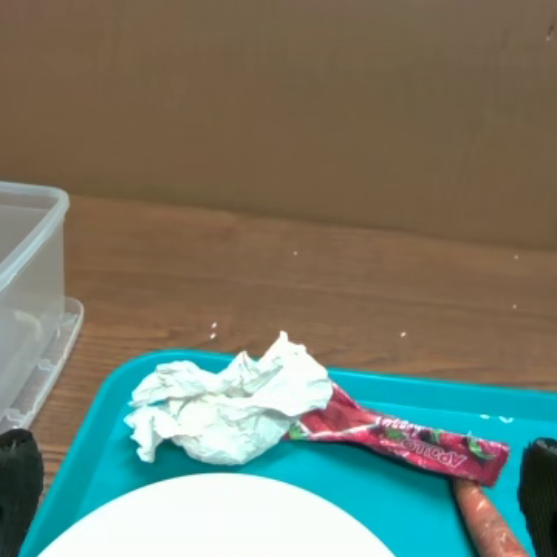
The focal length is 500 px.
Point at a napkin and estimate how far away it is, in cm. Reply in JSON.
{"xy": [225, 412], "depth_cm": 27.5}
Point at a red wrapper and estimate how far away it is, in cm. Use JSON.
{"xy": [458, 455], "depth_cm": 28.4}
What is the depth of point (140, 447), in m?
0.268
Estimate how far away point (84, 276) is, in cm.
45.3
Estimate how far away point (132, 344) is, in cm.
38.0
